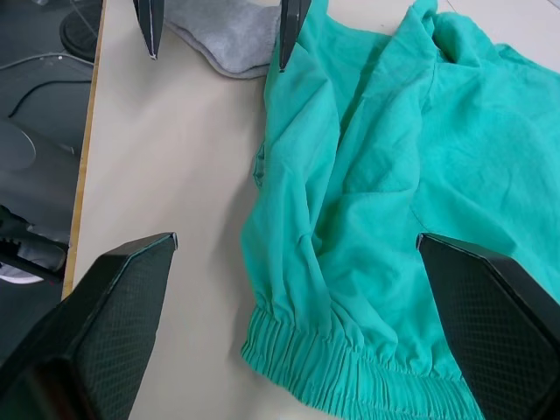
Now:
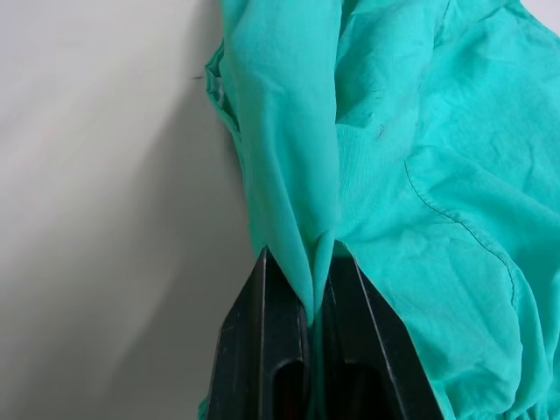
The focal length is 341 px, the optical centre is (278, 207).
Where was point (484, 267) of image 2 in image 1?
hidden
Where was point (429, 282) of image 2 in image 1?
hidden
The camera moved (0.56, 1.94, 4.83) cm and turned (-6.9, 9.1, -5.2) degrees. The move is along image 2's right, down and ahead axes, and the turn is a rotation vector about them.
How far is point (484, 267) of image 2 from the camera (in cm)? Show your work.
Match in image 1: hidden, so can't triangulate
Depth ≈ 11.4 cm
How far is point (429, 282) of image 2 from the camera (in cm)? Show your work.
Match in image 1: hidden, so can't triangulate
Depth ≈ 10.7 cm
